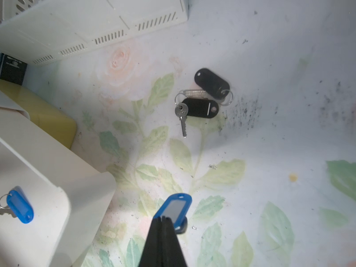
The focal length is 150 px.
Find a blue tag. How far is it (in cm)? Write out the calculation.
Location: (20, 206)
Edge pixels: (10, 190), (29, 222)
Apparent size = sqrt((29 - 10)**2 + (222 - 190)**2) = 37 px
True size ~ 4.9 cm
Distance from the camera = focal length * true size / apparent size = 150 * 4.9 / 37 = 19.9 cm
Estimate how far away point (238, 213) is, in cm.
17.8
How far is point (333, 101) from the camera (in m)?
0.151
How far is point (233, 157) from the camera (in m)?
0.182
